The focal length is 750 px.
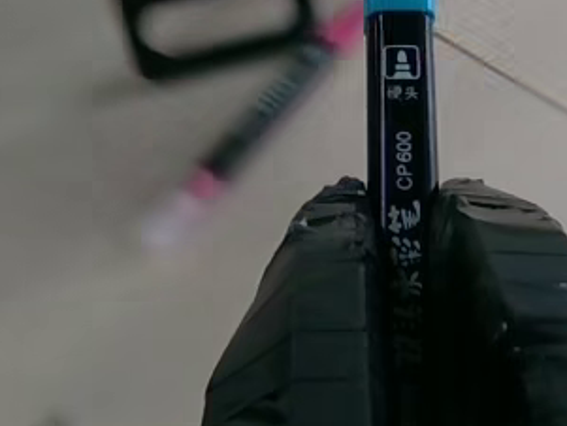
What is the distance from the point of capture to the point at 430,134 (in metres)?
0.097

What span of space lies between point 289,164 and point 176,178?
3.9cm

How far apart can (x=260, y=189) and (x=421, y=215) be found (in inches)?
6.35

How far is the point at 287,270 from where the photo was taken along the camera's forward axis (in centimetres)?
7.6

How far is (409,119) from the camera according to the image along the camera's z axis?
0.097m

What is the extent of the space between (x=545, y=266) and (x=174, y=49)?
0.238 meters

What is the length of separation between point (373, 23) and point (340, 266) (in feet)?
0.146

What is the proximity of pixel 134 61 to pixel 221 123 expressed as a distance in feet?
0.140

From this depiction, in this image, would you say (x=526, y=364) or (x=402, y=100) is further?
(x=402, y=100)

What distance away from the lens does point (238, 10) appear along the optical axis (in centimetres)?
30.2

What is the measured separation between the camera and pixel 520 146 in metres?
0.258

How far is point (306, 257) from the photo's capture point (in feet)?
0.250

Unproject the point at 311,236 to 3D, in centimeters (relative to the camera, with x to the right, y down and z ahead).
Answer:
(0.3, 0.2, 8.2)

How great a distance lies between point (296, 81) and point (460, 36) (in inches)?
2.96

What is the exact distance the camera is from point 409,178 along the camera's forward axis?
3.70 inches

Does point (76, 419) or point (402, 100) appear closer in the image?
point (402, 100)

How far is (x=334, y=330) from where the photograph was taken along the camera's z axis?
0.211ft

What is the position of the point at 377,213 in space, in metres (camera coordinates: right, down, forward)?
(0.012, 0.000, 0.093)

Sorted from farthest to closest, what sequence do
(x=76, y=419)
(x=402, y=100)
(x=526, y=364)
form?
(x=76, y=419) → (x=402, y=100) → (x=526, y=364)

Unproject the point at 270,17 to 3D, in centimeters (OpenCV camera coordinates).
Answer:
(-0.5, -8.0, 29.8)

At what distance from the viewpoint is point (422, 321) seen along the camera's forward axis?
0.087 meters

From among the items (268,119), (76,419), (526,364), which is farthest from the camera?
(268,119)
